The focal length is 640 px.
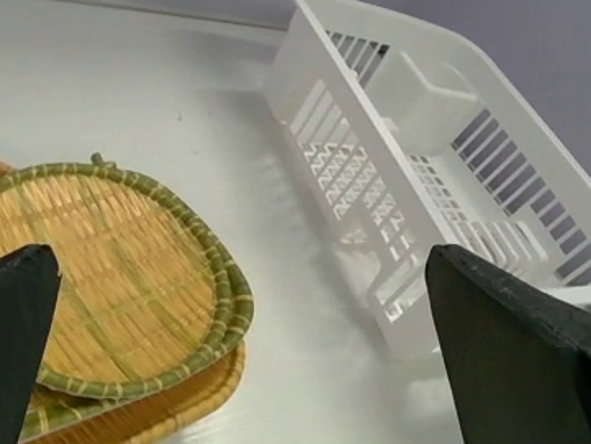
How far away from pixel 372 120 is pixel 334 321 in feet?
0.618

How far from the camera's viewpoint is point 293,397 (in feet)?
1.720

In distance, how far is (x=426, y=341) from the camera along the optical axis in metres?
0.571

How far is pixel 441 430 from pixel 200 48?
52.9cm

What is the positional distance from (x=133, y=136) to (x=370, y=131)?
23.6cm

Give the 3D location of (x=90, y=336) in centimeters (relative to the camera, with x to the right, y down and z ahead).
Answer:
(-12.8, 7.1, 39.8)

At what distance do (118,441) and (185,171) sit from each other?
1.081 ft

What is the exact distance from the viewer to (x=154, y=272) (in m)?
0.457

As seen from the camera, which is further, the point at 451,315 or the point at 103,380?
the point at 103,380

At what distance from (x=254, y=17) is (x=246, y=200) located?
1.290 feet

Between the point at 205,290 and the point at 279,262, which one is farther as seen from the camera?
the point at 279,262

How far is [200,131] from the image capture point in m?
0.693

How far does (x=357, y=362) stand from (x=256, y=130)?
303 millimetres

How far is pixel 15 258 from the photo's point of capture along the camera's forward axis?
130 millimetres

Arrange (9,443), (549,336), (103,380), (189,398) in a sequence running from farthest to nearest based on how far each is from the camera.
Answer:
(189,398)
(103,380)
(9,443)
(549,336)

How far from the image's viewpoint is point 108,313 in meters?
0.426

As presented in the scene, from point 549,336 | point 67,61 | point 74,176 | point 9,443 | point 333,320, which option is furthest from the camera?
point 67,61

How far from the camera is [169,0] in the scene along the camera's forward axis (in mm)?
831

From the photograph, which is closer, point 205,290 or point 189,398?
point 189,398

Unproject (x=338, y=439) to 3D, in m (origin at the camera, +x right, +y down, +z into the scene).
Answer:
(0.033, 0.172, 0.518)

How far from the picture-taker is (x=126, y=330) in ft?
1.384

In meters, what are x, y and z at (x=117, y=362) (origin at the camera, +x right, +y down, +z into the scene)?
(-0.109, 0.086, 0.390)

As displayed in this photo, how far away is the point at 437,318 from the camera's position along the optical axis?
0.477 ft
